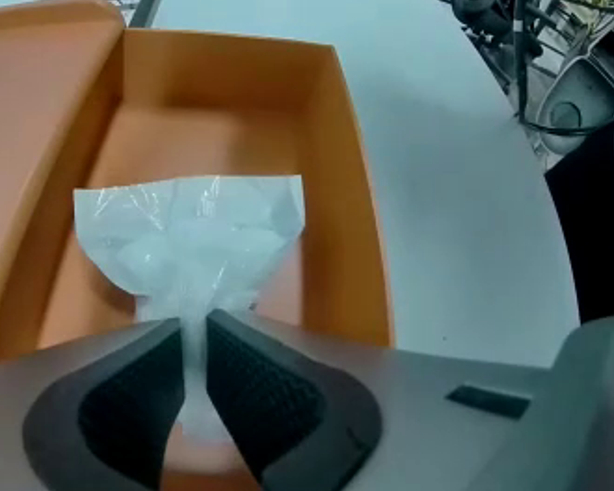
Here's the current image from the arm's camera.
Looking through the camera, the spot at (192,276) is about 109 millimeters away.
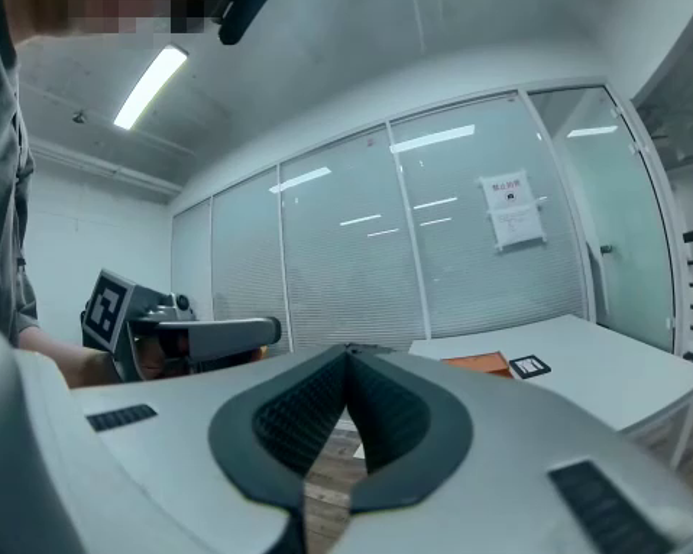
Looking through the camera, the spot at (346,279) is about 1602 millimeters away.
